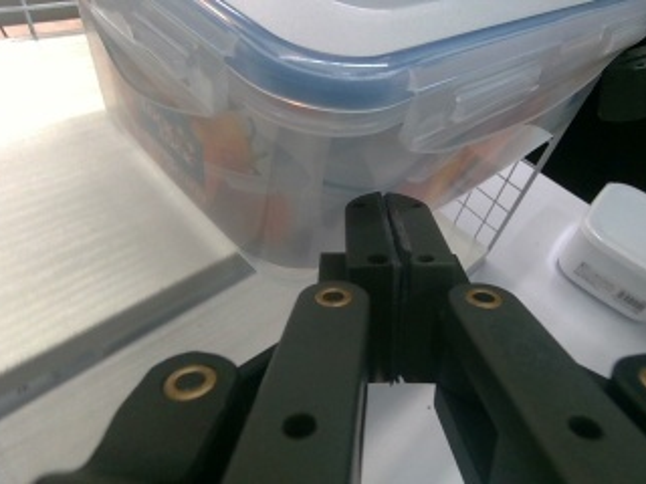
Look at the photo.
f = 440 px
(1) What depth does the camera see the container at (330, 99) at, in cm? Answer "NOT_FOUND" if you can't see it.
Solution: 8.8
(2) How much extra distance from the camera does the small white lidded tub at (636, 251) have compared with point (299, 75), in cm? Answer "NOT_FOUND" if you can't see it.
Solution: 28.9
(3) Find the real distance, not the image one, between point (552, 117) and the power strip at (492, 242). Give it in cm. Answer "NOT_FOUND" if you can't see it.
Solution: NOT_FOUND
